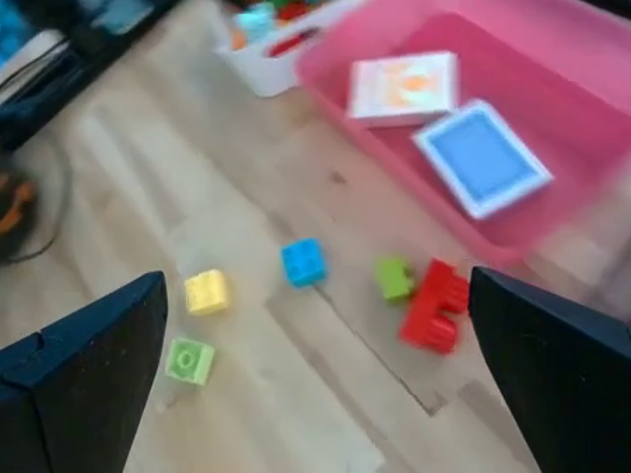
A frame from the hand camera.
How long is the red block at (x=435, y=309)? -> about 0.061 m
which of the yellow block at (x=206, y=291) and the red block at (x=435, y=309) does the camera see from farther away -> the yellow block
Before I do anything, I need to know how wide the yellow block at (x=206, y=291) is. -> about 0.039 m
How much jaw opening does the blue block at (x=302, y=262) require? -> about 0.038 m
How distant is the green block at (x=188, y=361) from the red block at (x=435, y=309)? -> about 0.208 m
